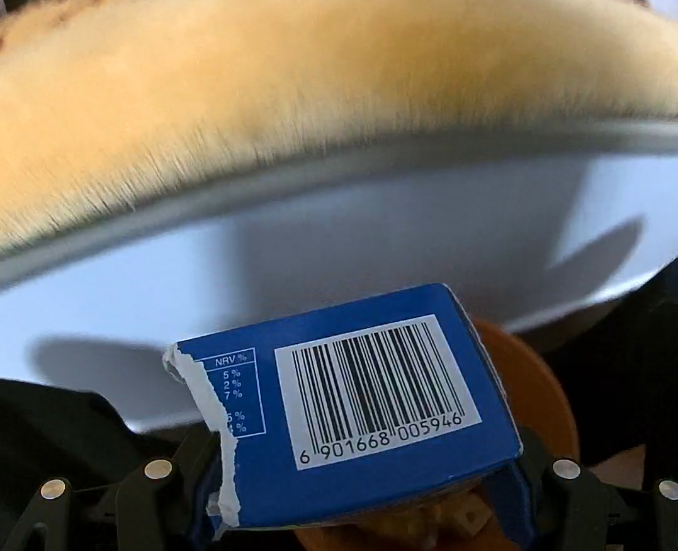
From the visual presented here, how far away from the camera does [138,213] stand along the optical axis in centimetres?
14.2

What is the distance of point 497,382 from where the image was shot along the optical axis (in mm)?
77

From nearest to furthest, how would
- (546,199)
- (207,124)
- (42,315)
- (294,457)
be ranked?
(294,457) → (207,124) → (42,315) → (546,199)

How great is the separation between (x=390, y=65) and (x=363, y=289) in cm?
20.7

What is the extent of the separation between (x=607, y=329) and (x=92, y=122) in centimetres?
42.9

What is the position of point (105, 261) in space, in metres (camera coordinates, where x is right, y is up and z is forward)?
(-0.137, 0.010, 0.198)

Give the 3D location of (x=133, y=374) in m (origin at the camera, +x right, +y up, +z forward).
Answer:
(-0.193, -0.089, 0.317)

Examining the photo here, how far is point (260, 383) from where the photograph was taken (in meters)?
0.08

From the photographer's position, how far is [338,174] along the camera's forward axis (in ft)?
0.55

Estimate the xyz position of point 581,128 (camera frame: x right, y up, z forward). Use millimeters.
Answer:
(130, 83, 171)

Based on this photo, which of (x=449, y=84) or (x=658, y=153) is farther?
(x=658, y=153)

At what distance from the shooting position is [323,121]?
0.424 feet

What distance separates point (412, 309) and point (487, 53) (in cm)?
11.1

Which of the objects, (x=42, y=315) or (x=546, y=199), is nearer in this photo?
(x=42, y=315)

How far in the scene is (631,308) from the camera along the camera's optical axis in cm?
29.2

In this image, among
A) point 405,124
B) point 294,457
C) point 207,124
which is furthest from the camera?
point 405,124

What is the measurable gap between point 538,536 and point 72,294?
26.6 cm

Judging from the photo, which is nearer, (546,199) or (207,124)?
(207,124)

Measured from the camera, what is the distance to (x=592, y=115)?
0.522 feet

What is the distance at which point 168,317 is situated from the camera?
0.26 metres

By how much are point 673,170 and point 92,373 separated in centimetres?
59.2

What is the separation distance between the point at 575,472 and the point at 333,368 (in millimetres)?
60

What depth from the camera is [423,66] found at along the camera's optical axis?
125 mm
